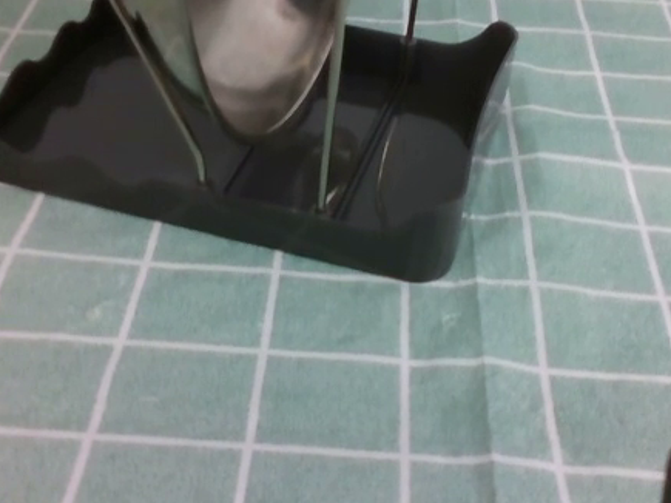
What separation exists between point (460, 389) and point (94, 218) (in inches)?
6.19

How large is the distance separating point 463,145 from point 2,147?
0.625 feet

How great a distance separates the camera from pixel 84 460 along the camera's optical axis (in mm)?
280

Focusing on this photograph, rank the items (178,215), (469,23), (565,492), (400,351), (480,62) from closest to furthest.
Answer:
(565,492) → (400,351) → (178,215) → (480,62) → (469,23)

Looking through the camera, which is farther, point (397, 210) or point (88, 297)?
point (397, 210)

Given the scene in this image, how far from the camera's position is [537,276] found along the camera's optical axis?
0.347m

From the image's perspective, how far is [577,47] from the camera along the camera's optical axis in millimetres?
480

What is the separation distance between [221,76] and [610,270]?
0.526ft

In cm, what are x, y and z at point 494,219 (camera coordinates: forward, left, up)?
(37.2, -6.3, 1.3)

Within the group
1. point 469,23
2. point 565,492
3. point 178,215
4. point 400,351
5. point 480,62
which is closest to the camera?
point 565,492

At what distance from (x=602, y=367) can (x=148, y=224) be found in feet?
0.578

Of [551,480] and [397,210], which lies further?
[397,210]

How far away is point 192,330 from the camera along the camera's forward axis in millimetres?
321

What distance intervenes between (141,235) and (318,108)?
11.3 centimetres

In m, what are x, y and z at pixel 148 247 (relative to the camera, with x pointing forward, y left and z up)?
(0.352, 0.070, 0.001)

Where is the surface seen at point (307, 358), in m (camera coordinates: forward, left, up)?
(0.312, 0.009, -0.036)

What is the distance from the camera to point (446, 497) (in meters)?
0.273

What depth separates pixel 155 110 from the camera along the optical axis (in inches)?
16.54

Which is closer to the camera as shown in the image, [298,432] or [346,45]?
[298,432]

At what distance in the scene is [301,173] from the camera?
39.1 cm

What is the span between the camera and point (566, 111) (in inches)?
17.15

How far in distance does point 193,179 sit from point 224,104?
71 millimetres

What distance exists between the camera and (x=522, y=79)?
0.455 meters
